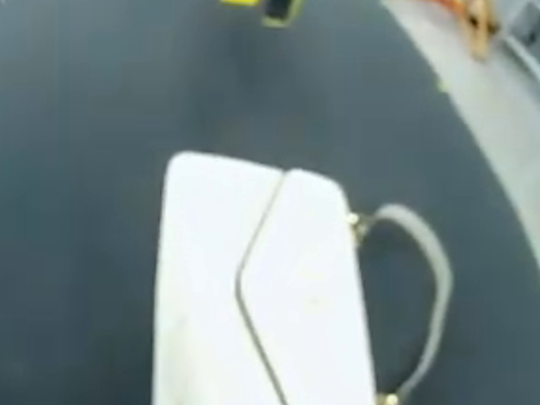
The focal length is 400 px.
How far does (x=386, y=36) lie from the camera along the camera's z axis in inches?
24.25

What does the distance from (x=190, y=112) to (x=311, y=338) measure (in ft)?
0.875

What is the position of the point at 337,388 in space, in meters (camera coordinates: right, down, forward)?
(0.040, 0.104, 0.207)

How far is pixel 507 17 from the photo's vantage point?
2.877 meters

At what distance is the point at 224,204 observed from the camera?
0.858ft

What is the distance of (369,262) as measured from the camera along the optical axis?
1.089ft

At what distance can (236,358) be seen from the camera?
203 millimetres

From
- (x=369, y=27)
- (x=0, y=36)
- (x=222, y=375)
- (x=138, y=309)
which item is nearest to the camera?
(x=222, y=375)

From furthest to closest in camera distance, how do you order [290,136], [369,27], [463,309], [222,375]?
[369,27] → [290,136] → [463,309] → [222,375]

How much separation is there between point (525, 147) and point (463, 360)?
2289 mm

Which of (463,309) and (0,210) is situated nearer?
(0,210)

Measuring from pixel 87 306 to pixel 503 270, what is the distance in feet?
1.294

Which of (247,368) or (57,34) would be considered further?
(57,34)

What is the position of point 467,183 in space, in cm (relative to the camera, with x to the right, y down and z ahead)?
(23.0, -3.4, 43.4)

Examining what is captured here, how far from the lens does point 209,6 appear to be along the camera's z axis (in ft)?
1.813

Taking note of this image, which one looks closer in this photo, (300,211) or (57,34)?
(300,211)

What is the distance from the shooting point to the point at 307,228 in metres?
0.265

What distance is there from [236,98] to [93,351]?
29.0 centimetres

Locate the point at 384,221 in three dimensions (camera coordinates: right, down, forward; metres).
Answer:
(0.106, 0.014, 0.364)

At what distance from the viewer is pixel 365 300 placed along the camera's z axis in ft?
1.014

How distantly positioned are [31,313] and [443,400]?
1.075 ft

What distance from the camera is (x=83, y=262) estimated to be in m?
0.278

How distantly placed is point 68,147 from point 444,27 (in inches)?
127.61
